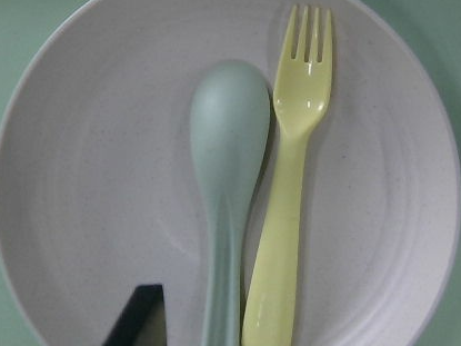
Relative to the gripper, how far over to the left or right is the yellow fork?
0.002 meters left

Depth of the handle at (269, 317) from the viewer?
0.228 meters

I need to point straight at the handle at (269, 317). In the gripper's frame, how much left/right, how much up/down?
0.017 meters left and 0.042 meters down

